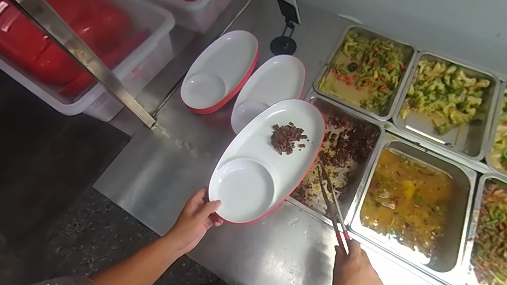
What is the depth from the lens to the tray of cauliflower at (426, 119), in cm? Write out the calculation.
Edge pixels: (402, 94), (490, 128)
True span across the view ≈ 31.2 cm
Apparent span = √((490 − 402)² + (128 − 94)²) = 94 px
Focal length ≈ 220 px
Distance = focal length × true span ÷ apparent span = 220 × 31.2 ÷ 94 = 73.0 cm
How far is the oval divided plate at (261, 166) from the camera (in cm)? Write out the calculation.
Edge pixels: (312, 104), (222, 219)
True span across the view ≈ 34.0 cm
Apparent span = √((312 − 222)² + (219 − 104)²) = 146 px
Distance = focal length × true span ÷ apparent span = 220 × 34.0 ÷ 146 = 51.2 cm
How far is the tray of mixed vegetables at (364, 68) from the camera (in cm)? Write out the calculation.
Edge pixels: (331, 55), (403, 86)
True span across the view ≈ 27.9 cm
Apparent span = √((403 − 331)² + (86 − 55)²) = 78 px
Distance = focal length × true span ÷ apparent span = 220 × 27.9 ÷ 78 = 78.7 cm
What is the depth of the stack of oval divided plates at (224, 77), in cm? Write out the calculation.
Edge pixels: (186, 105), (255, 36)
True span across the view ≈ 32.0 cm
Apparent span = √((255 − 186)² + (105 − 36)²) = 98 px
Distance = focal length × true span ÷ apparent span = 220 × 32.0 ÷ 98 = 71.8 cm
